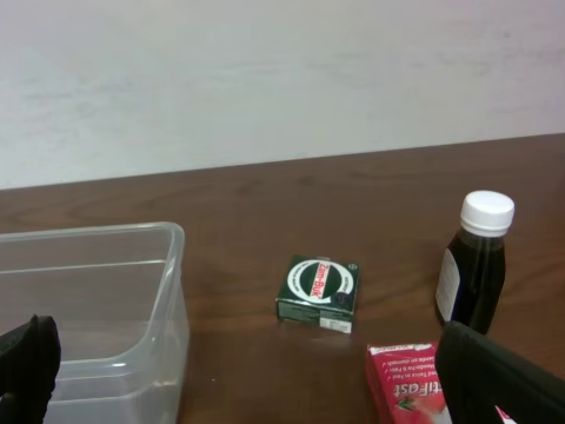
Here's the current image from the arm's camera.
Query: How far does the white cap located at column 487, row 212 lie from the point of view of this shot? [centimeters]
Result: 24.7cm
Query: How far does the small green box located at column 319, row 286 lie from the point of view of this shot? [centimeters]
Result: 32.2cm
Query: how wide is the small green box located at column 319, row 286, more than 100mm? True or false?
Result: false
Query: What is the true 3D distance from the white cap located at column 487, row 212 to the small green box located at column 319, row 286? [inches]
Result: 5.4in
